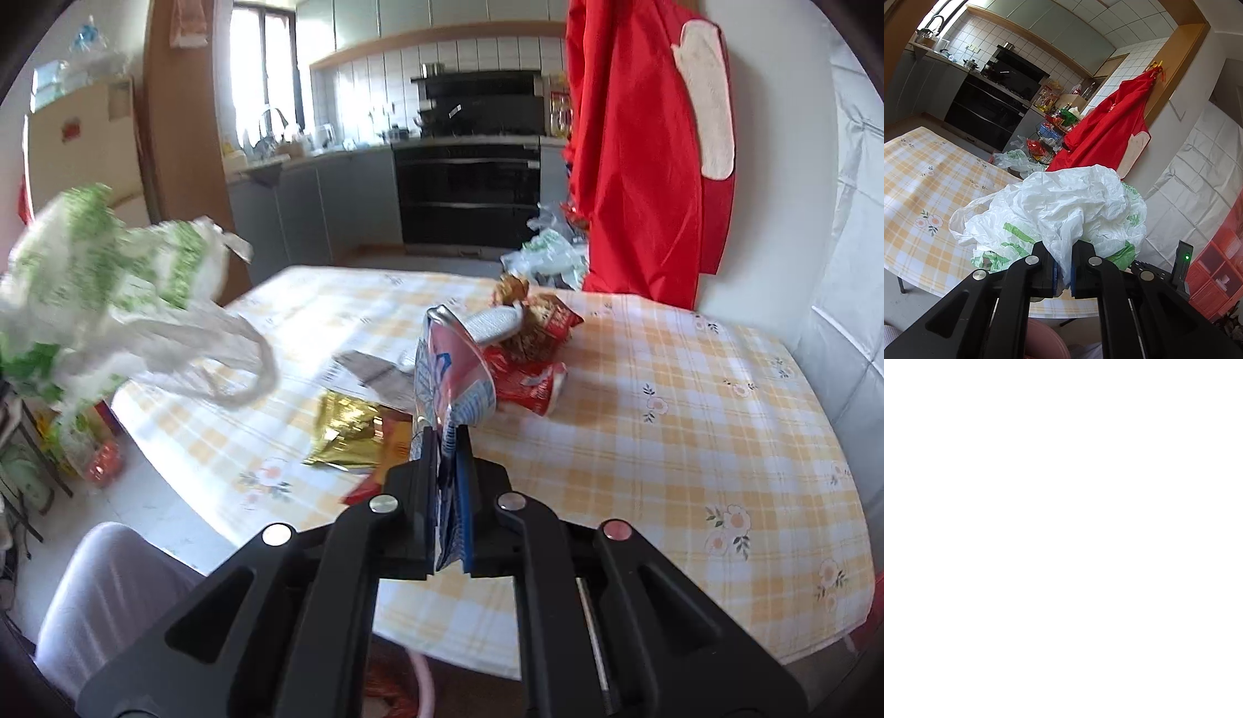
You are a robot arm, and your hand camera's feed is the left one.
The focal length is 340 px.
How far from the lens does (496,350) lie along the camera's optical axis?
1.272 ft

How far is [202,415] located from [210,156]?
46.76 inches

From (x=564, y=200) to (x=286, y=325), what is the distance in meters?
1.68

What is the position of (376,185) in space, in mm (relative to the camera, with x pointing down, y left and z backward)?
(-1105, 445, -2028)

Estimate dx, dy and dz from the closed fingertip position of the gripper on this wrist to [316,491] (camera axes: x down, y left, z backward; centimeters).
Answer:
(9.9, 12.6, -16.8)

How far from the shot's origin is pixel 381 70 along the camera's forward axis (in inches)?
78.15

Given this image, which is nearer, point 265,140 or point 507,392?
point 507,392

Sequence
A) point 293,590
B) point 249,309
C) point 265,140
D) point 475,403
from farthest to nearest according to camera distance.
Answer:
point 265,140
point 249,309
point 475,403
point 293,590

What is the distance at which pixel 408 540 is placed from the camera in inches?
2.84

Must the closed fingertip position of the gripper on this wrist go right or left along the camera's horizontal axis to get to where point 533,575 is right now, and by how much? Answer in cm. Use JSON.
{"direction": "right", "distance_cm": 1.7}

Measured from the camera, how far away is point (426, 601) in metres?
0.21

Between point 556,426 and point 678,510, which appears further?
point 556,426

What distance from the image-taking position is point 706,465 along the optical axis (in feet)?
0.89

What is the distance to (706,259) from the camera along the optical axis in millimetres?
441

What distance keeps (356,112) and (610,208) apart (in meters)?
2.69

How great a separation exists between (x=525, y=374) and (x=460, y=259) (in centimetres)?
186.5

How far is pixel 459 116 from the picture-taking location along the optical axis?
1839 mm

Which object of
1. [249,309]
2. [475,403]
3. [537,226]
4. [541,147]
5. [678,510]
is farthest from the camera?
[541,147]

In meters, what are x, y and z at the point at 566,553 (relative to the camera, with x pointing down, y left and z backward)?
(0.043, -0.027, -0.061)

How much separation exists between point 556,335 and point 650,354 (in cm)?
17.2

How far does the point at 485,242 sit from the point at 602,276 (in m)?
1.56

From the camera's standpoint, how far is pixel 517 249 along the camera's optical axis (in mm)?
2011

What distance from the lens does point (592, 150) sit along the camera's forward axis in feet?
1.49

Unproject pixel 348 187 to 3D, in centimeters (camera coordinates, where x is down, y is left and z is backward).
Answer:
(-110.3, 62.9, -201.6)

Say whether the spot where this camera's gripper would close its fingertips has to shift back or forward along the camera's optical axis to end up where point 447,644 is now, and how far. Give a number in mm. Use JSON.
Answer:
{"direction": "forward", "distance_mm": 50}

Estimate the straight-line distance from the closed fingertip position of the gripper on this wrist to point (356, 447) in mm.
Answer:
221
